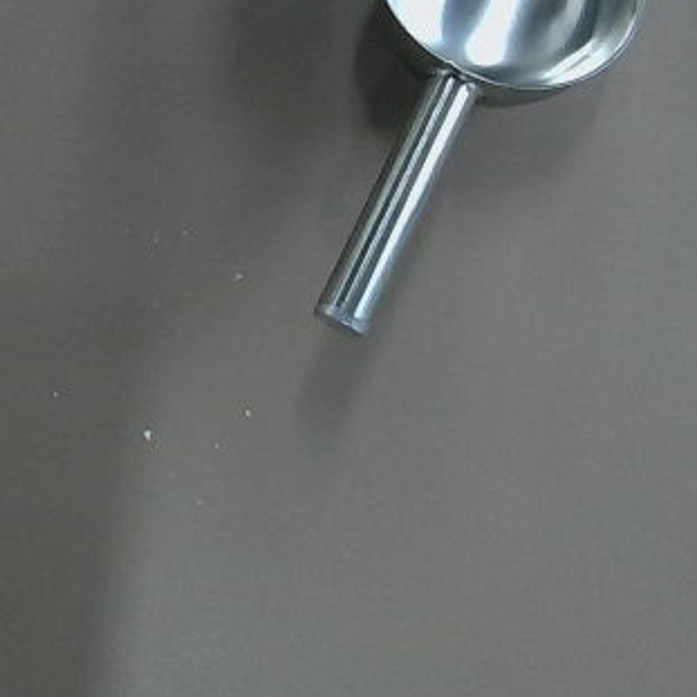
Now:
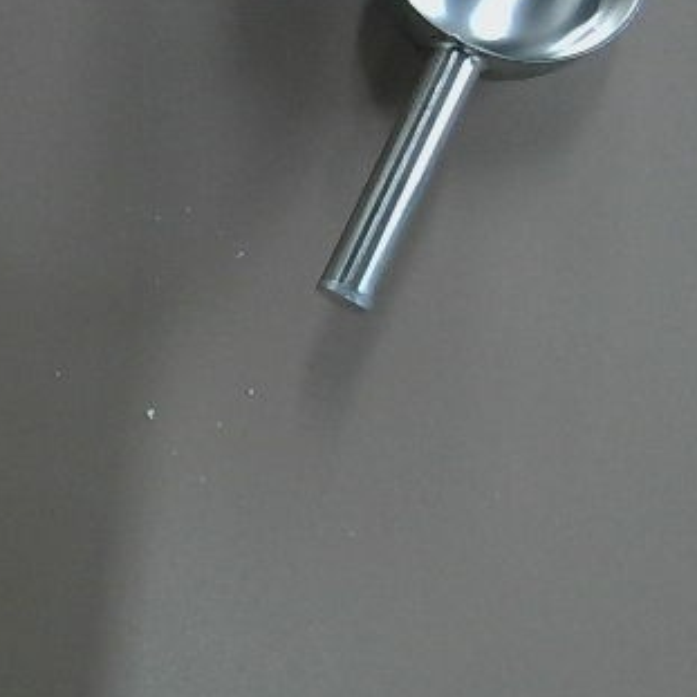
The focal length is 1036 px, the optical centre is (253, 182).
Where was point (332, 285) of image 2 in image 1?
[329, 310]
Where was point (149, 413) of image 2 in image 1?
[146, 434]
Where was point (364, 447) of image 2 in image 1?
[360, 468]
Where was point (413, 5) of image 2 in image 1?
[409, 32]
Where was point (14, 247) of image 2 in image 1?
[13, 269]
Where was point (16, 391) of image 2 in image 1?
[14, 412]
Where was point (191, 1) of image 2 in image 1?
[190, 24]
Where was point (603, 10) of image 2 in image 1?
[598, 36]
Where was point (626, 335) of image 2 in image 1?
[620, 357]
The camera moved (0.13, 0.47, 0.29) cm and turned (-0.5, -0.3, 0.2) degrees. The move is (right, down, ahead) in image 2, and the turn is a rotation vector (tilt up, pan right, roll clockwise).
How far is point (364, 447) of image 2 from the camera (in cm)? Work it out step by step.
In image 1: (360, 468)
Lens distortion: small
Corrected for the turn = (360, 468) rotated by (0.5, 0.3, -0.2) degrees = (366, 458)
Parallax in y = 458 - 447 = 11 px
Pixels from centre = 458 - 182 = 276 px
Depth = (focal length * move down - pixels from centre * move ahead) / parallax = (1036 * 0.47 - 276 * 0.29) / 11 = (486.92 - 80.04) / 11 = 406.88 / 11 = 37.0 cm
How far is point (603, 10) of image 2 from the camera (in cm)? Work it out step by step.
In image 1: (598, 36)
Lens distortion: small
Corrected for the turn = (598, 36) rotated by (0.5, 0.3, -0.2) degrees = (604, 25)
Parallax in y = 25 - 10 = 15 px
Pixels from centre = 25 - 182 = -157 px
Depth = (focal length * move down - pixels from centre * move ahead) / parallax = (1036 * 0.47 - (-157) * 0.29) / 15 = (486.92 - (-45.53)) / 15 = 532.45 / 15 = 35.5 cm
